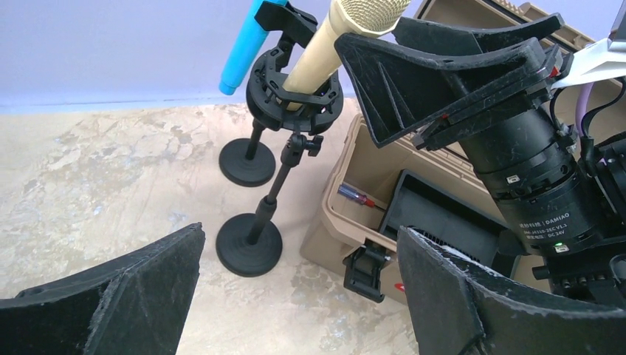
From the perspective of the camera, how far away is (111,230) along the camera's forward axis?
470 millimetres

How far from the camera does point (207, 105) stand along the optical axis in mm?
675

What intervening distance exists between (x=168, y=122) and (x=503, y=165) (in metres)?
0.59

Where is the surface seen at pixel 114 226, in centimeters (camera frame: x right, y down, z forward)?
(-30.9, 7.0, 47.5)

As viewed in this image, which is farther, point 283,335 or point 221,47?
point 221,47

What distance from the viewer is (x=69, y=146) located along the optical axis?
51.9 centimetres

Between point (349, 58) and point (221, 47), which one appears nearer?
point (349, 58)

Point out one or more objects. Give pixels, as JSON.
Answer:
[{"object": "gold microphone", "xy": [329, 43]}]

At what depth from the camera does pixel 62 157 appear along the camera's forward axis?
0.50 m

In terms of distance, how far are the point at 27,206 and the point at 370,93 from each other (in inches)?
20.35

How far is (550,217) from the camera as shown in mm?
202

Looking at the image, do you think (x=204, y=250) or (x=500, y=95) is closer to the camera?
(x=500, y=95)

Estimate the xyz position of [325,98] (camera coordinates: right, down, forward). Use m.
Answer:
(0.008, -0.084, 0.327)

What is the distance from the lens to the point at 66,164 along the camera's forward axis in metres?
0.50

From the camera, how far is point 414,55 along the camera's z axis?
0.18 meters

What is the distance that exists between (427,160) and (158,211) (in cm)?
46.7

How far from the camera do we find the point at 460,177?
573 millimetres

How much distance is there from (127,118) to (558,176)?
65.0 centimetres
